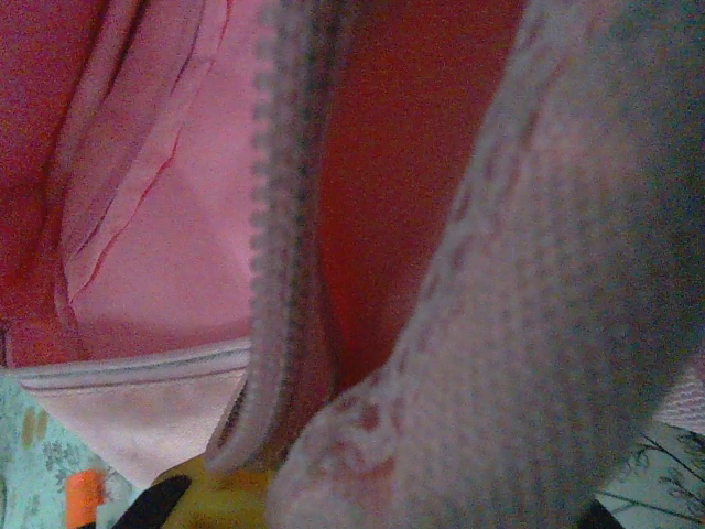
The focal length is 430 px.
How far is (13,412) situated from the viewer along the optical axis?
1.468ft

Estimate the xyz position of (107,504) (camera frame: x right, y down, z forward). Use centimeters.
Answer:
(-16.2, 15.6, 27.7)

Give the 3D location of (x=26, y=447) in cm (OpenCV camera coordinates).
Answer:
(-30.9, 17.3, 40.0)

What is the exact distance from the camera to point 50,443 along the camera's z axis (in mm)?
362

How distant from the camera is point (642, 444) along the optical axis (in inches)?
4.06

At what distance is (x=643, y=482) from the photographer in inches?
4.00

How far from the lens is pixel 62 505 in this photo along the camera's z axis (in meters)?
0.325

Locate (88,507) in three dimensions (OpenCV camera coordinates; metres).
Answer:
(-0.174, 0.158, 0.276)

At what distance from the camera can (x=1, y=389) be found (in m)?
0.491

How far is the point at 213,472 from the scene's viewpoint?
2.55 inches

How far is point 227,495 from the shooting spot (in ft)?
0.195

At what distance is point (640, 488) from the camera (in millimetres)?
102
